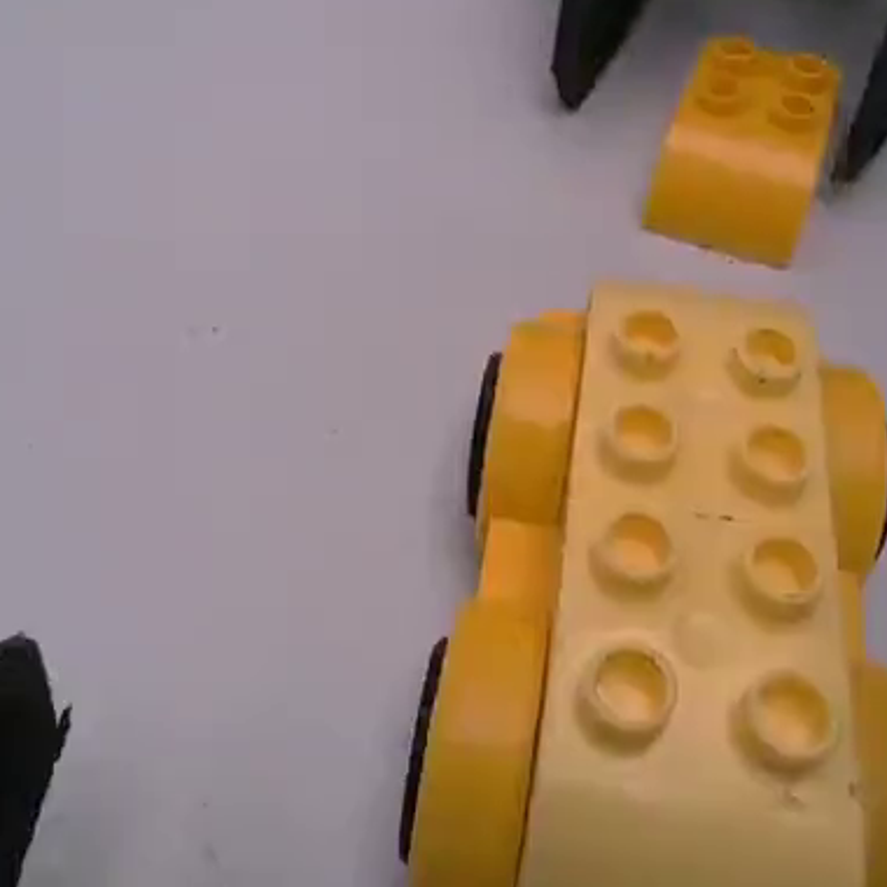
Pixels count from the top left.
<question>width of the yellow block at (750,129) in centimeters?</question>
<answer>3.1</answer>
